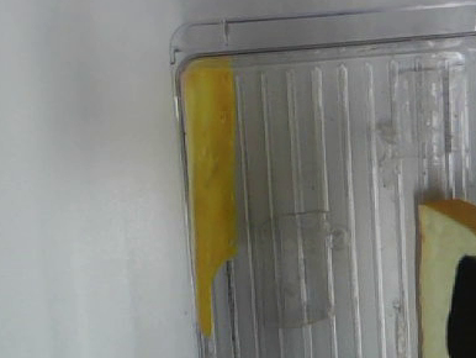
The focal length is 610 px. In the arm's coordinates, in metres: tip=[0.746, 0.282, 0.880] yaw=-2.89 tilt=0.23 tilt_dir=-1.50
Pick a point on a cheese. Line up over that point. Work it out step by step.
Cheese: at (211, 184)
Where the gripper would land: (185, 167)
Gap right in the image ≈ 0.010 m
Gap up in the image ≈ -0.002 m
Image right, in the arm's axes = (cos(yaw), sin(yaw)) = (cos(-2.89), sin(-2.89)) = (-0.969, -0.249)
Image up, in the arm's axes = (-sin(yaw), cos(yaw)) = (0.249, -0.969)
Move = gap right × image right + gap up × image up = 0.010 × (-0.969, -0.249) + (-0.002) × (0.249, -0.969) = (-0.010, -0.001) m
Target = tip + move = (0.746, 0.282) + (-0.010, -0.001) = (0.736, 0.281) m
Length of the move = √((-0.010)² + (-0.001)²) = 0.010 m
Lined up already (within 0.02 m)? 0.010 < 0.02, so yes
